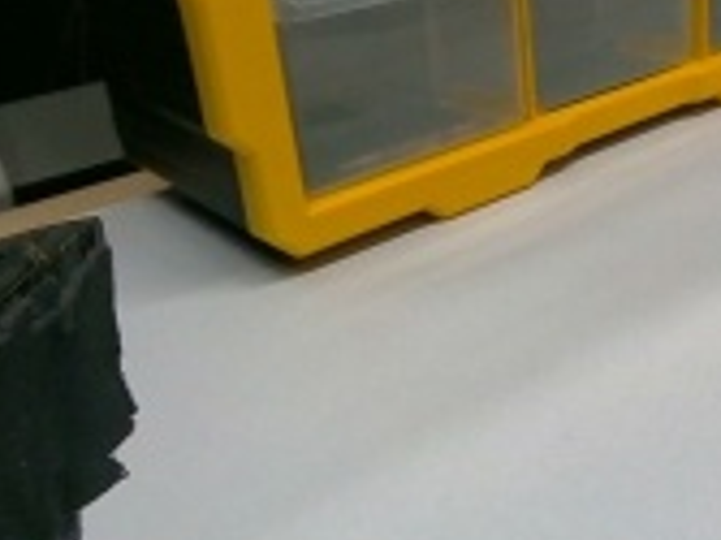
[request] Pixel 425,162: more than 870 millimeters from the lens or not?
A) Yes
B) No
[reply] B)
[request] I'd like to know the distance between pixel 433,36 and pixel 395,507.
A) 202 millimeters
B) 551 millimeters
C) 334 millimeters
D) 122 millimeters
[reply] A)
[request] What's the distance between pixel 407,451 and pixel 481,149?
A) 339 millimeters
B) 172 millimeters
[reply] B)
[request] How far does pixel 433,36 lie from the point of view of this shot?
A) 367 millimeters
B) 791 millimeters
C) 3680 millimeters
D) 1707 millimeters
[reply] A)
[request] Compare pixel 407,451 with pixel 287,304: which one is closer to the camera?
A) pixel 287,304
B) pixel 407,451
[reply] B)
[request] Figure out whether pixel 395,507 or pixel 481,149 is nearer the camera.
A) pixel 395,507
B) pixel 481,149
[reply] A)
[request] Please report the distance between the lens and pixel 533,218.
A) 376 millimeters
B) 104 millimeters
C) 245 millimeters
D) 159 millimeters
[reply] A)
